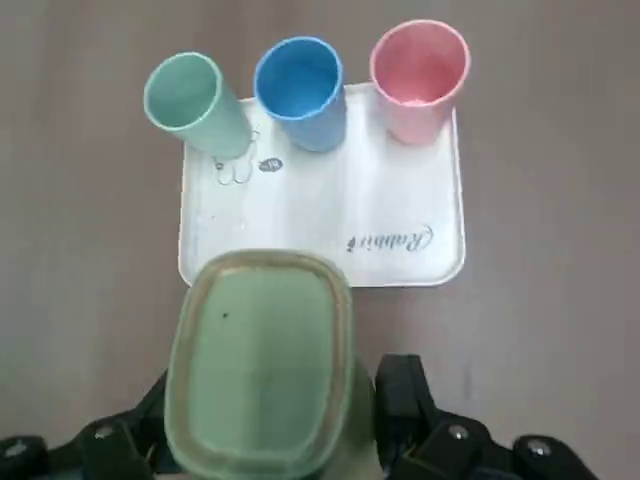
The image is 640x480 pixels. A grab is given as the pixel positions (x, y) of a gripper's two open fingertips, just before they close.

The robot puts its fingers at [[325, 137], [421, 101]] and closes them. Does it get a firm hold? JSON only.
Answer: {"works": false, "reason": "slips"}

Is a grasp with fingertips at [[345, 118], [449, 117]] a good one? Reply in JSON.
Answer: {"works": false, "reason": "finger_hits_object"}

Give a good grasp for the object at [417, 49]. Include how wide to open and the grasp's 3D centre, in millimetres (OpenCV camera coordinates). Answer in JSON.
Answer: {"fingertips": [[366, 85], [472, 81]], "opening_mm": 90, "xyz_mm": [83, -140, 336]}

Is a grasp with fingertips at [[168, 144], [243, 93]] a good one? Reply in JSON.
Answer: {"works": true}

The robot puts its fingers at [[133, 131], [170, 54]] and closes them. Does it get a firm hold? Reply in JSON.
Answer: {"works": false, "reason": "misses"}

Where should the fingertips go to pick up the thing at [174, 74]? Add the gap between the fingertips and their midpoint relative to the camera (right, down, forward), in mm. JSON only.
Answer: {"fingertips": [[167, 140], [230, 74]], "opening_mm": 90, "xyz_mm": [-123, -136, 381]}

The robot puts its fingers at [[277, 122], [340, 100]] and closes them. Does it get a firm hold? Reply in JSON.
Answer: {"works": false, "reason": "too_narrow"}

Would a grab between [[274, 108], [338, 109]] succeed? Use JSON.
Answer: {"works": false, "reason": "too_narrow"}

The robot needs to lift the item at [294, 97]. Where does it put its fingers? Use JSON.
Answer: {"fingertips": [[262, 118], [349, 72]]}

